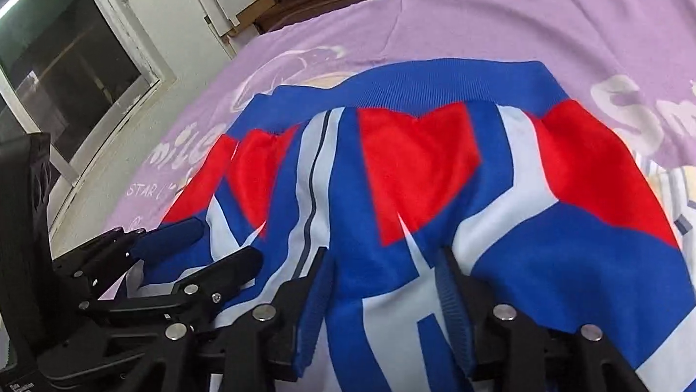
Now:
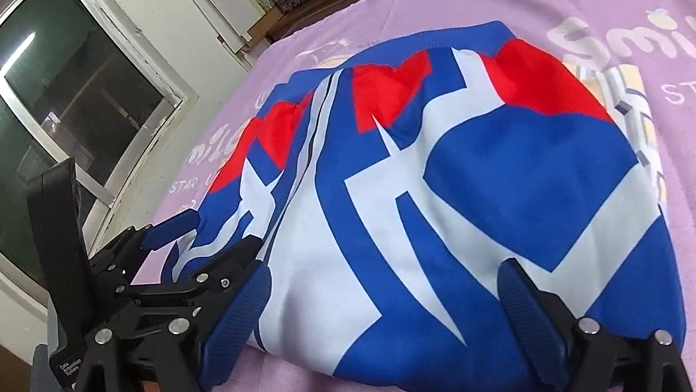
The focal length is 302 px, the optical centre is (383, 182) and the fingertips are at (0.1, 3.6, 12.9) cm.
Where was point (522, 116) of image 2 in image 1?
[580, 225]
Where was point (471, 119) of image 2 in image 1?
[522, 224]
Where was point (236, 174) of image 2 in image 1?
[200, 208]
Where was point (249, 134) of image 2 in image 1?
[218, 161]
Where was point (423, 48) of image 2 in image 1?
[456, 96]
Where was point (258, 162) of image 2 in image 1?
[229, 209]
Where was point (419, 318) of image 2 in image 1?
out of view
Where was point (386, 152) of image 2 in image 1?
[414, 269]
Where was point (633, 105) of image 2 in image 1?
[692, 223]
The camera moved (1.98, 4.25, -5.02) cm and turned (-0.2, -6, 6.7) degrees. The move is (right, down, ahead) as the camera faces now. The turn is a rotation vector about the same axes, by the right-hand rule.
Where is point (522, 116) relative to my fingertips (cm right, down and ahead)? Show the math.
Same point in image 1: (580, 225)
Lens distortion: too large to triangulate
Estimated depth ≈ 13.6 cm
Right of the camera ≈ 6.9 cm
Down from the camera ≈ -3.3 cm
From the fingertips = (right, down, depth) − fingertips = (6.9, -3.3, 13.6) − (0.1, 3.6, 12.9) = (6.8, -6.9, 0.7) cm
Between the fingers? no
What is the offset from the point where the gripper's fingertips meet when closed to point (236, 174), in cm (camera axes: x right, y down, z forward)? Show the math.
Same point in image 1: (200, 208)
Lens distortion: too large to triangulate
Estimated depth ≈ 26.4 cm
Right of the camera ≈ -14.2 cm
Down from the camera ≈ -0.8 cm
From the fingertips = (right, down, depth) − fingertips = (-14.2, -0.8, 26.4) − (0.1, 3.6, 12.9) = (-14.3, -4.4, 13.5) cm
Between the fingers? no
